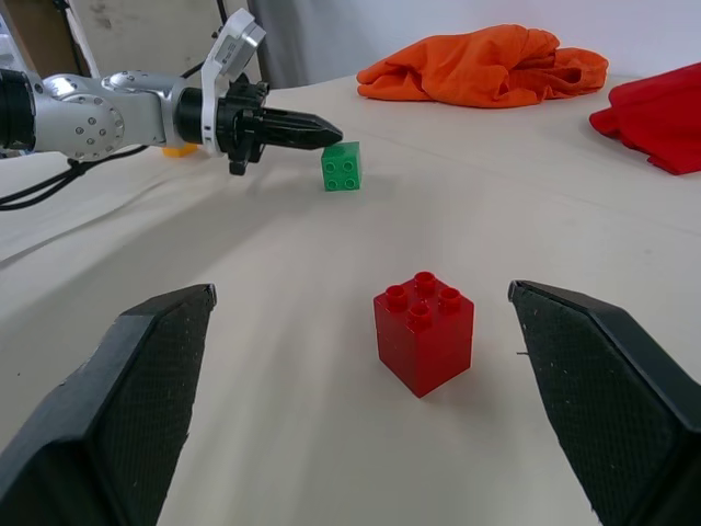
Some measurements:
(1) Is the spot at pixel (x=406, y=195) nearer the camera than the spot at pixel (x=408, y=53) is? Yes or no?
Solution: yes
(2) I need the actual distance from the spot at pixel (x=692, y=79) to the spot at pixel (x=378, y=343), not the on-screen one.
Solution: about 14.8 inches
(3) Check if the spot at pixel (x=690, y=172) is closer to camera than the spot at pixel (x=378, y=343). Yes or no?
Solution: no
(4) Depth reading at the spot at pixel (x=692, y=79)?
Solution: about 14.4 inches
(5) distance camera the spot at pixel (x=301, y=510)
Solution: about 6.0 inches
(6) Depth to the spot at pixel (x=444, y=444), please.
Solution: about 6.6 inches
